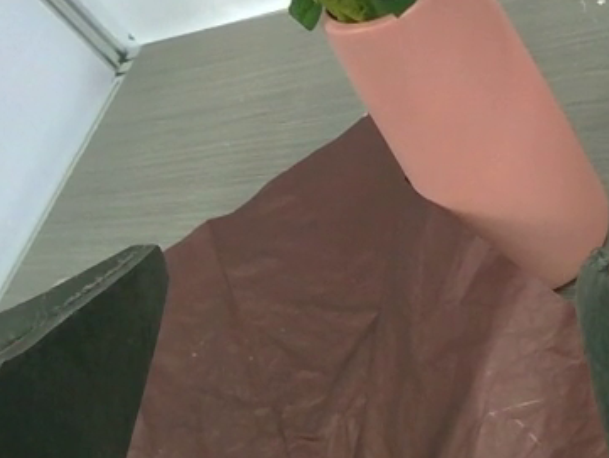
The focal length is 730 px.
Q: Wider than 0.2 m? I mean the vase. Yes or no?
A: No
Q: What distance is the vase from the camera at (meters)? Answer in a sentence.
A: That's 0.413 m.
